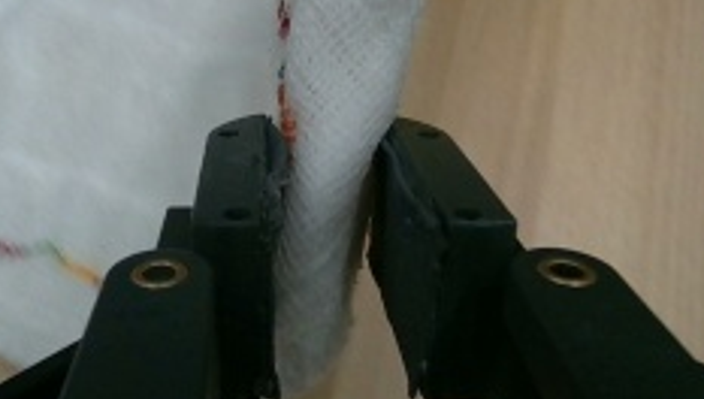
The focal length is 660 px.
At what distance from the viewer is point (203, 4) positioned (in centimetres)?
17.9

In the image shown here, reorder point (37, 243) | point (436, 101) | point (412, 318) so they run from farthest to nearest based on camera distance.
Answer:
point (436, 101)
point (37, 243)
point (412, 318)

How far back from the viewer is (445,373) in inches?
3.38

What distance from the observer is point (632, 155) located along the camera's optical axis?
0.166 meters

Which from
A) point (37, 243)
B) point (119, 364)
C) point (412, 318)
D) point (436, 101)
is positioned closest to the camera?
point (119, 364)

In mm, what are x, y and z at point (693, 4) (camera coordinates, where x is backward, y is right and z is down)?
(-185, 90, -52)

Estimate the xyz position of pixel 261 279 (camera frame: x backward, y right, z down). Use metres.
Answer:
(-0.080, -0.011, 0.010)

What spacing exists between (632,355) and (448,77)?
0.383ft

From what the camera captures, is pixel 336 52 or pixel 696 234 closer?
pixel 336 52

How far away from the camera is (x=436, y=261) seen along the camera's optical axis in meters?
0.081

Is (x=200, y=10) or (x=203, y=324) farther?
(x=200, y=10)

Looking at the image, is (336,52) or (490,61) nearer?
(336,52)

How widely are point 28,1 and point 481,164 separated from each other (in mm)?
132

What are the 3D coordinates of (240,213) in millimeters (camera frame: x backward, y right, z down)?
(-82, -14, 2)

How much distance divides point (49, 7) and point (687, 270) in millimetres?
175

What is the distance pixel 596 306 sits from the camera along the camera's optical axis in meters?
0.072

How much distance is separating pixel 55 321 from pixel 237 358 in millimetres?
79

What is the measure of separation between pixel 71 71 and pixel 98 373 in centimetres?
13.1

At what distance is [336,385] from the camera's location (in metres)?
0.140

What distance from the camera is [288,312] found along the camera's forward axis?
0.339ft

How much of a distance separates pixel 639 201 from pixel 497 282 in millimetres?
94

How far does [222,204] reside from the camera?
0.271 ft

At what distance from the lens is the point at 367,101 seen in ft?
0.336
